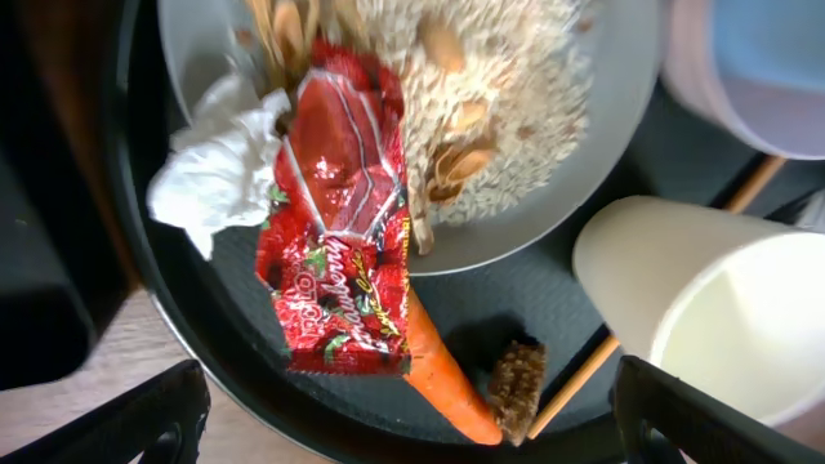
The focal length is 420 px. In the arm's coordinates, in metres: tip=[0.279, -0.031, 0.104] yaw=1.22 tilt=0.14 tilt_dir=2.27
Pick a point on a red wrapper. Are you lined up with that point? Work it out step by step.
Red wrapper: pixel (343, 219)
Going straight down, the gripper lands at: (399, 273)
Gap right in the image ≈ -0.019 m
Gap up in the image ≈ 0.020 m
Image right, in the arm's axes = (cos(yaw), sin(yaw)) = (cos(1.22), sin(1.22)) = (0.344, 0.939)
Image up, in the arm's axes = (-sin(yaw), cos(yaw)) = (-0.939, 0.344)
Move = gap right · image right + gap up · image up = -0.019 · (0.344, 0.939) + 0.020 · (-0.939, 0.344) = (-0.025, -0.011) m
Goal = tip + move = (0.279, -0.031) + (-0.025, -0.011) = (0.254, -0.042) m
Length of the move = √((-0.025)² + (-0.011)²) = 0.027 m
Lined up (within 0.02 m)? 0.027 ≥ 0.02, so no
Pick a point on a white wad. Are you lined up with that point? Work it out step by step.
White wad: pixel (213, 181)
Going straight down, the gripper lands at: (399, 273)
Gap right in the image ≈ -0.062 m
Gap up in the image ≈ 0.034 m
Image right, in the arm's axes = (cos(yaw), sin(yaw)) = (cos(1.22), sin(1.22)) = (0.344, 0.939)
Image up, in the arm's axes = (-sin(yaw), cos(yaw)) = (-0.939, 0.344)
Move = gap right · image right + gap up · image up = -0.062 · (0.344, 0.939) + 0.034 · (-0.939, 0.344) = (-0.053, -0.047) m
Goal = tip + move = (0.279, -0.031) + (-0.053, -0.047) = (0.226, -0.078) m
Length of the move = √((-0.053)² + (-0.047)²) = 0.071 m
Lined up (within 0.02 m)? 0.071 ≥ 0.02, so no
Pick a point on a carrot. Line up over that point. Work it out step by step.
Carrot: pixel (445, 382)
Going straight down, the gripper lands at: (399, 273)
Gap right in the image ≈ 0.023 m
Gap up in the image ≈ -0.072 m
Image right, in the arm's axes = (cos(yaw), sin(yaw)) = (cos(1.22), sin(1.22)) = (0.344, 0.939)
Image up, in the arm's axes = (-sin(yaw), cos(yaw)) = (-0.939, 0.344)
Move = gap right · image right + gap up · image up = 0.023 · (0.344, 0.939) + (-0.072) · (-0.939, 0.344) = (0.076, -0.003) m
Goal = tip + move = (0.279, -0.031) + (0.076, -0.003) = (0.355, -0.034) m
Length of the move = √(0.076² + (-0.003)²) = 0.076 m
Lined up before the move (within 0.02 m)? 0.076 ≥ 0.02, so no
